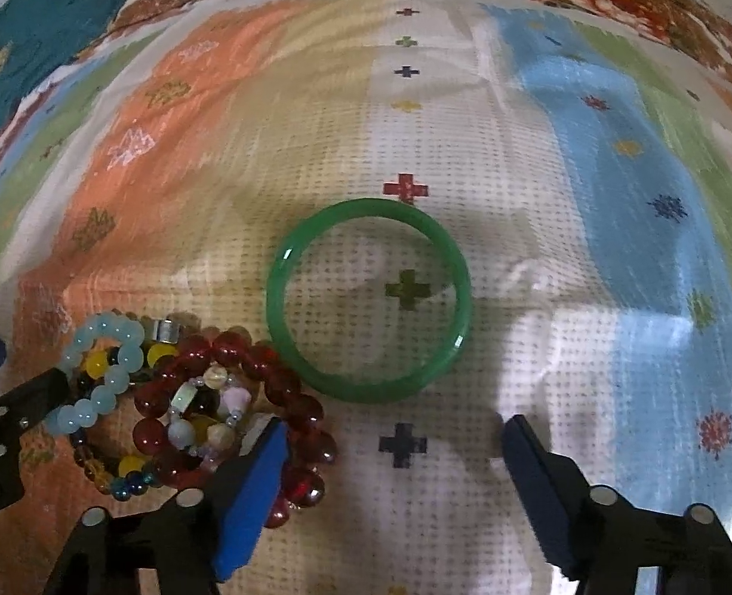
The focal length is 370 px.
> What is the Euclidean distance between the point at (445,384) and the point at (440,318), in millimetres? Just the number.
24
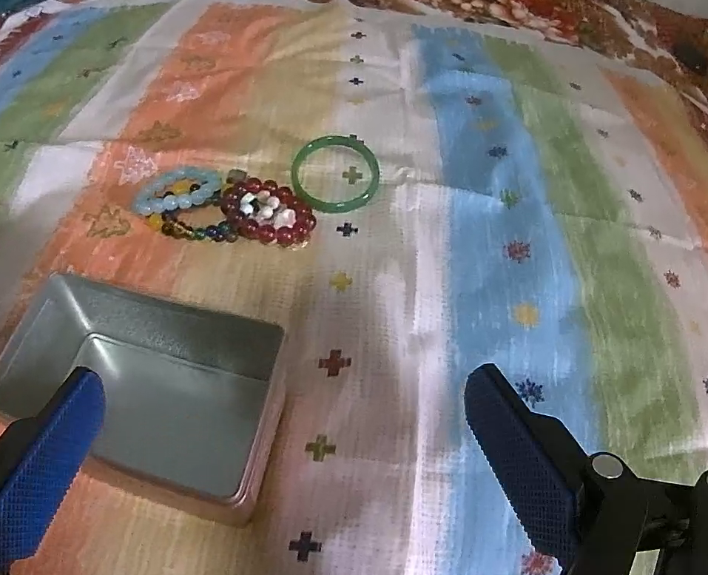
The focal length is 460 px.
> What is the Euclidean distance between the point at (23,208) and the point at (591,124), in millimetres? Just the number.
646
